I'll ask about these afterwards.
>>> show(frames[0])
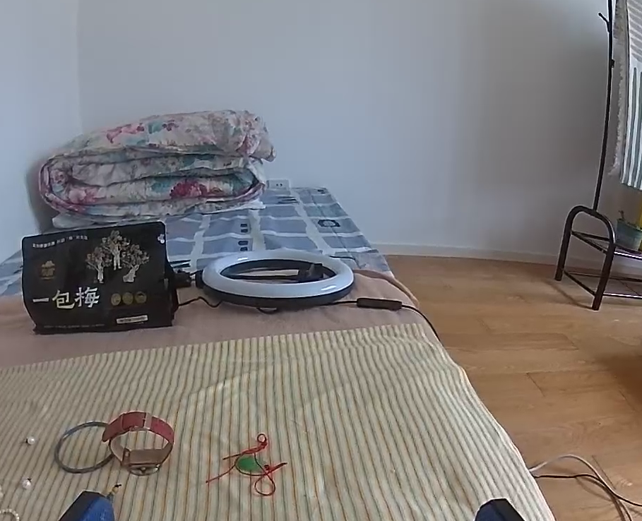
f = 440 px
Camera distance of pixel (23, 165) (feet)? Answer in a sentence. The distance from the camera to pixel (23, 165) is 4 ft.
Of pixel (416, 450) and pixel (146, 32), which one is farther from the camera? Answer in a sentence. Of the pair pixel (146, 32) and pixel (416, 450), the one farther out is pixel (146, 32).
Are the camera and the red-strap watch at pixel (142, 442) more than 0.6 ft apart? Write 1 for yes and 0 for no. 1
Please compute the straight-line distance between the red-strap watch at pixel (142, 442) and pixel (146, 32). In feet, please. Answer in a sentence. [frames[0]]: The straight-line distance between the red-strap watch at pixel (142, 442) and pixel (146, 32) is 6 ft.
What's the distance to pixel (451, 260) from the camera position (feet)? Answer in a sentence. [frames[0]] From where the picture was taken, pixel (451, 260) is about 7 ft away.
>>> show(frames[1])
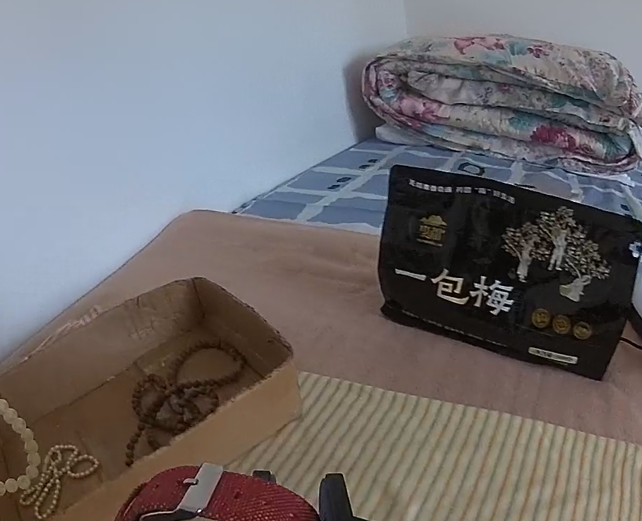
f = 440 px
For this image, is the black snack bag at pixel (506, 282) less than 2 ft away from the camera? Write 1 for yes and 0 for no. 1
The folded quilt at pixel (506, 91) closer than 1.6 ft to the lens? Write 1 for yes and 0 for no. 0
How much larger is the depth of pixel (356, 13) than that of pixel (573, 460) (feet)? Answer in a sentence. The distance from the camera to pixel (356, 13) exceeds that to pixel (573, 460) by 3 ft.
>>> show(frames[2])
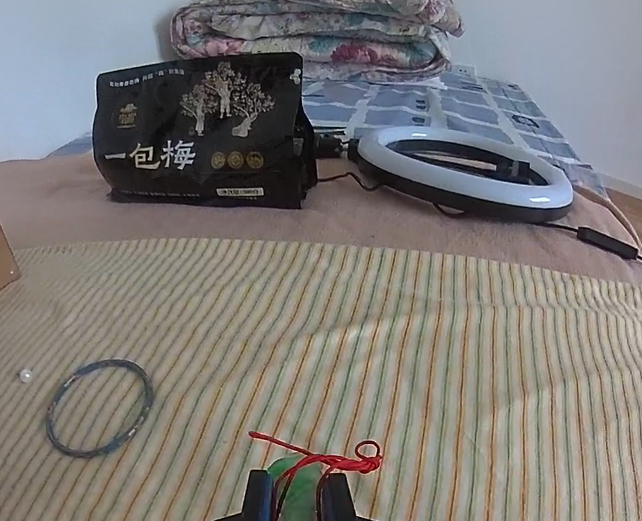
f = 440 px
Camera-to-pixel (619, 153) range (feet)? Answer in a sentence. Measured from the camera, pixel (619, 153) is 4 ft away.
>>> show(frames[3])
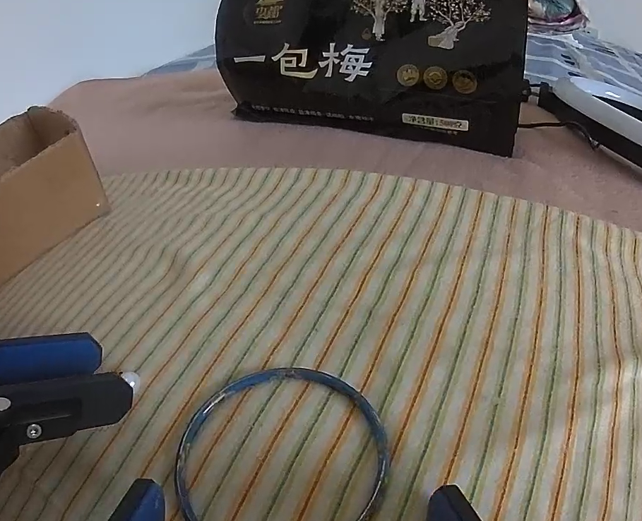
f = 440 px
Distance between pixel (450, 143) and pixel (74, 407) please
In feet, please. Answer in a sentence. Pixel (450, 143) and pixel (74, 407) are 1 ft apart.
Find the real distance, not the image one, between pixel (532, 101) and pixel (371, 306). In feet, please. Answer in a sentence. Going straight from pixel (532, 101) to pixel (371, 306) covers 1 ft.
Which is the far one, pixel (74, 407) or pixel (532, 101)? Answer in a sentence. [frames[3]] Of the two, pixel (74, 407) and pixel (532, 101), the farther is pixel (532, 101).
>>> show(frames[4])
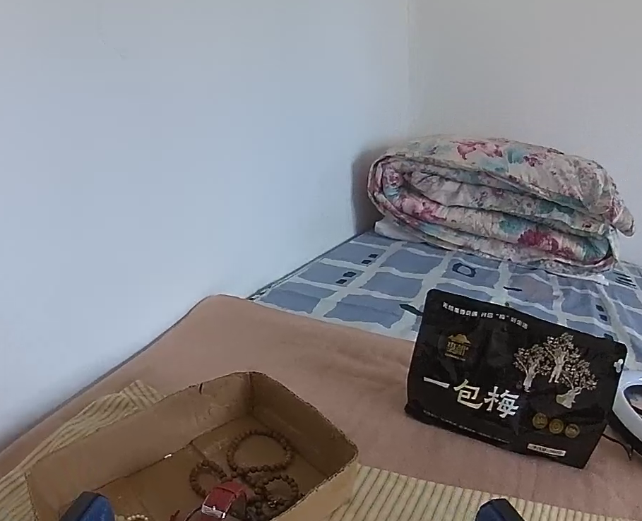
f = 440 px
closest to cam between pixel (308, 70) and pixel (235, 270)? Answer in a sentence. Between pixel (308, 70) and pixel (235, 270), the one closer to the camera is pixel (235, 270).
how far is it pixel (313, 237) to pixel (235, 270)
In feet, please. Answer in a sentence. The distance of pixel (313, 237) from pixel (235, 270) is about 1 ft.
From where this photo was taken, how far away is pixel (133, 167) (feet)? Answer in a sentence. The depth of pixel (133, 167) is 2 ft.
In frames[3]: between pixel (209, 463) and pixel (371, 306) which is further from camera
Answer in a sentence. Looking at pixel (209, 463) and pixel (371, 306), the one further back is pixel (371, 306).
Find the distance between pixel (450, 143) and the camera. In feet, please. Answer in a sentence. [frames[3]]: Looking through the camera, pixel (450, 143) is about 1 ft away.
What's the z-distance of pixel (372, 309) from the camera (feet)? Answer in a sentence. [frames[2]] Pixel (372, 309) has a depth from the camera of 1 ft.
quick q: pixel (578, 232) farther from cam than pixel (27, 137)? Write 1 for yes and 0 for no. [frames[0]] 1
